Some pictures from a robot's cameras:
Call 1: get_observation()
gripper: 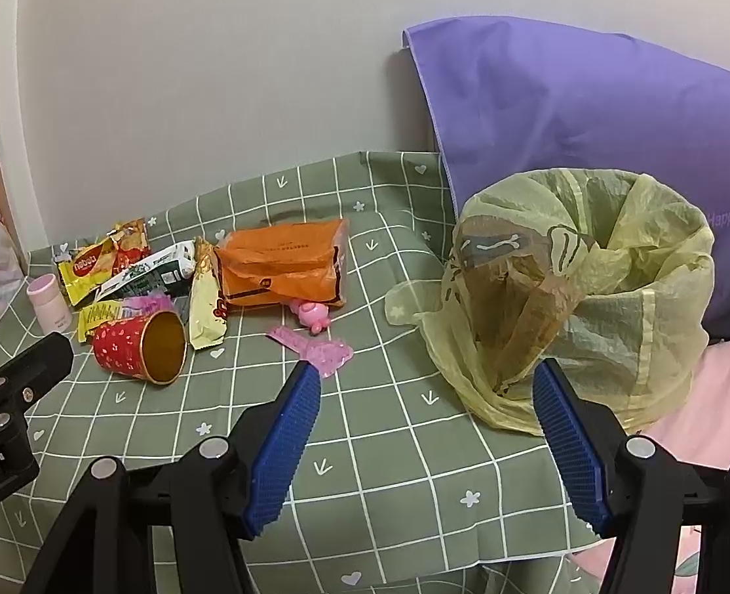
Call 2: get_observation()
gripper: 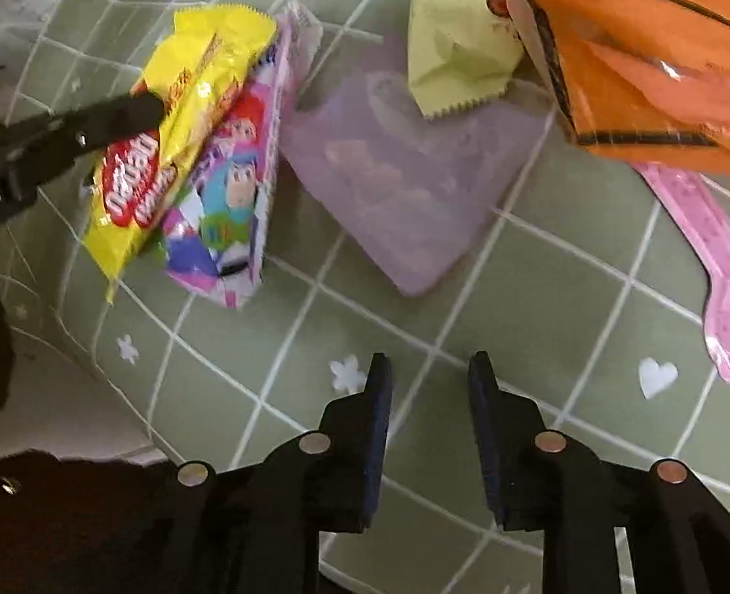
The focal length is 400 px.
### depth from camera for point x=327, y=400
Roughly 15.9 centimeters.

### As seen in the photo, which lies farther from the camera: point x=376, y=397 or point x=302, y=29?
I'd go with point x=302, y=29.

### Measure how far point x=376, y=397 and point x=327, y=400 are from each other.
Straight line: 5.7 centimeters.

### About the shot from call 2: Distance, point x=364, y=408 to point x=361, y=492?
Around 2.8 centimeters, point to point.

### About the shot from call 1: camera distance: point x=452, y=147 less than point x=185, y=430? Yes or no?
No.

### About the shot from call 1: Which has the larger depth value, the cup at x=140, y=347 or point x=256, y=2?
I think point x=256, y=2.

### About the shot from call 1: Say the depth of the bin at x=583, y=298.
About 21.8 centimeters.

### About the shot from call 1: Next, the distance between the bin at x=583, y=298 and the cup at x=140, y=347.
Close to 34.5 centimeters.

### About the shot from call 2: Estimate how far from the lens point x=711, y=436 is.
11.1 centimeters.

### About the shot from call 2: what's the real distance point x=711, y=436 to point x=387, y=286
The distance is about 14.8 centimeters.

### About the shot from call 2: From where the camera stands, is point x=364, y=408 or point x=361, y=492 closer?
Going with point x=361, y=492.

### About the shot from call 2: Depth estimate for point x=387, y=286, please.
It's roughly 15.5 centimeters from the lens.

